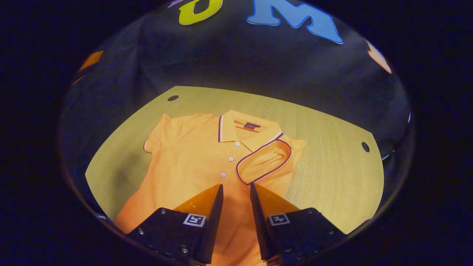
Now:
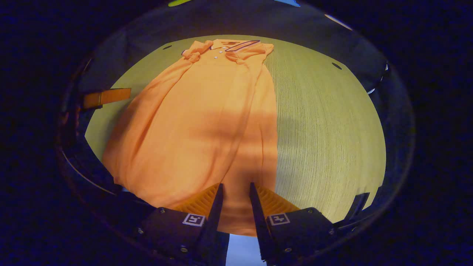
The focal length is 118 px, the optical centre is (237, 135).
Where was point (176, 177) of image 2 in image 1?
out of view
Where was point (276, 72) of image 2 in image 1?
hidden
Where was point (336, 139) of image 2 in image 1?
out of view
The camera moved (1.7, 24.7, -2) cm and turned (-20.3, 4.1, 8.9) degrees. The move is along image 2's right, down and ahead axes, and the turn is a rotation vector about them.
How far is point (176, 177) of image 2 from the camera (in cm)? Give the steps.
In image 1: out of view, so can't triangulate
Estimated depth ≈ 14.1 cm
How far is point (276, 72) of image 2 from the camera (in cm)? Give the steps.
In image 1: hidden, so can't triangulate
Estimated depth ≈ 22.2 cm
